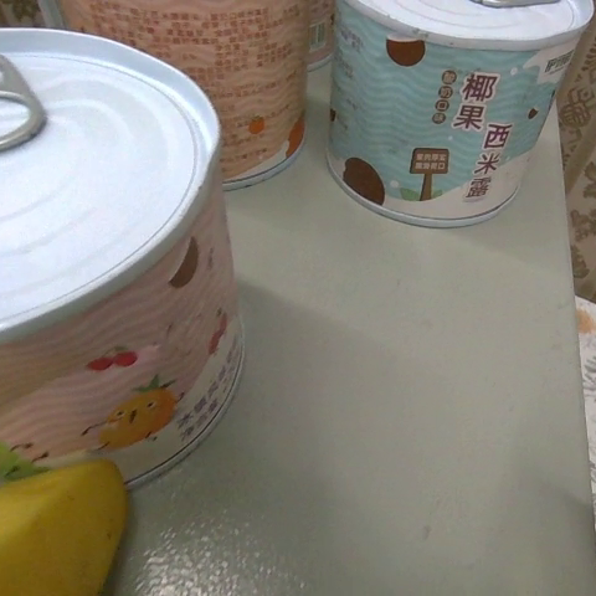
To push the pale blue can at x=446, y=83 away from the pink-labelled can at x=101, y=332, which side of the pale blue can at x=446, y=83 does my hand go on, left or right, from the camera's view?
Answer:
left
Would the pink-labelled can at x=101, y=332 need a longer hook than the pale blue can at x=446, y=83 to pull it in to the camera?
Answer:
no
If crop_x is updated from the pink-labelled can at x=101, y=332's center x to the pale blue can at x=446, y=83's center x, does the crop move toward the right or left?
Answer:
right
Which is safer from a crop that removes the bottom part of the photo, the pale blue can at x=446, y=83 or the pink-labelled can at x=101, y=332?
Answer:
the pale blue can
